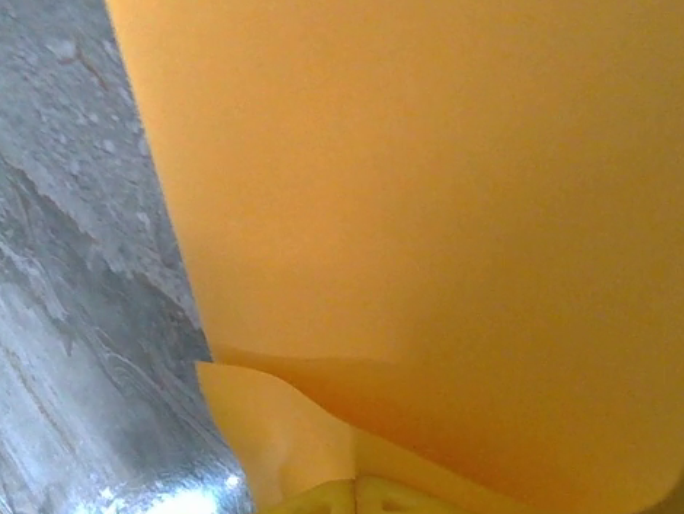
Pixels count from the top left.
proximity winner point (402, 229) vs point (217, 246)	Point (402, 229)
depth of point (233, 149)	102 mm
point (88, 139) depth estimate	140 mm
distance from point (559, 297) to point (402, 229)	24 mm
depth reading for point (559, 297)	69 mm
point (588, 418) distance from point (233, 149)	71 mm
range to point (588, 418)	70 mm
